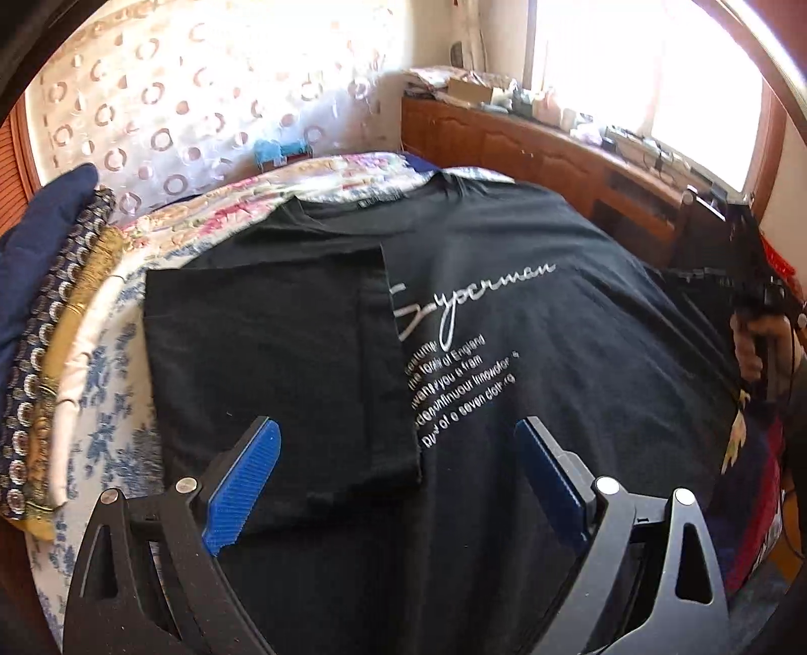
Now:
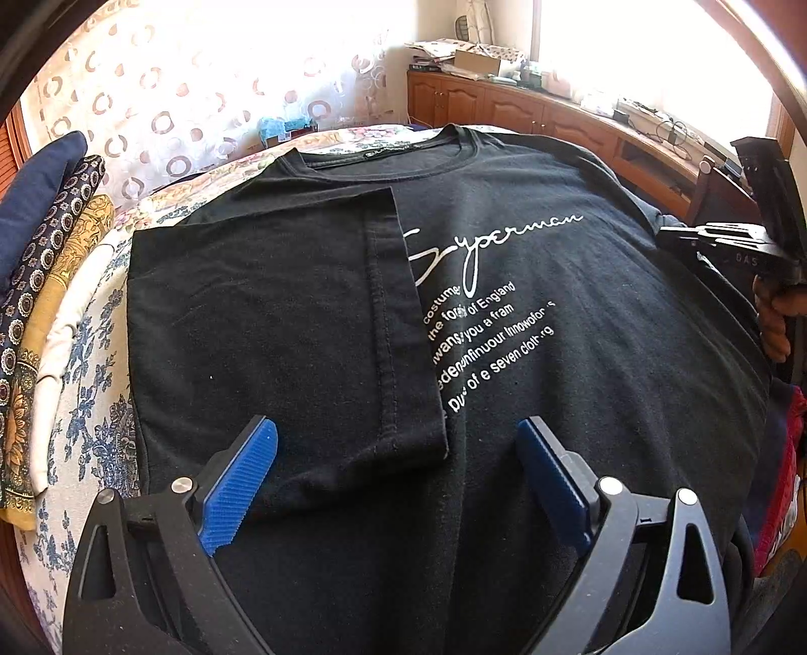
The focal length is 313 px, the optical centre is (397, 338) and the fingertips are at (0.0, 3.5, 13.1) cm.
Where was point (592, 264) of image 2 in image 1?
[558, 312]
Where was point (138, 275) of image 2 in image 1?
[155, 315]
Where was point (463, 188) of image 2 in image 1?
[446, 242]
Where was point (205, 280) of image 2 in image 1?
[217, 323]
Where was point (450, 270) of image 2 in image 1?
[429, 326]
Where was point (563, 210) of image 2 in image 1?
[537, 259]
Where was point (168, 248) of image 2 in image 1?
[182, 291]
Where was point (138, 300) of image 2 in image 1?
[157, 339]
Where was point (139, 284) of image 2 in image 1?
[156, 324]
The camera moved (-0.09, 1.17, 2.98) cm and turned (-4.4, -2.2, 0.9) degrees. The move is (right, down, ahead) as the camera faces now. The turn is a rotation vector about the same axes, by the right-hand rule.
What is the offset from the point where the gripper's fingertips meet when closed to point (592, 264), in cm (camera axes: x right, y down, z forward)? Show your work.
Same point in image 1: (558, 312)
Lens distortion: too large to triangulate
Depth: about 16.5 cm
Right of the camera: about 12.3 cm
Down from the camera: about -4.7 cm
Offset = (right, down, depth) - fingertips = (12.3, -4.7, 16.5) - (0.0, 3.5, 13.1) = (12.3, -8.2, 3.4) cm
Between the fingers? no
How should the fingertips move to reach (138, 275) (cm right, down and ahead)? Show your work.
Same point in image 1: (155, 315)
Lens distortion: too large to triangulate
Depth: about 15.4 cm
Right of the camera: about -17.5 cm
Down from the camera: about -4.2 cm
Offset = (right, down, depth) - fingertips = (-17.5, -4.2, 15.4) - (0.0, 3.5, 13.1) = (-17.5, -7.7, 2.3) cm
Between the fingers? no
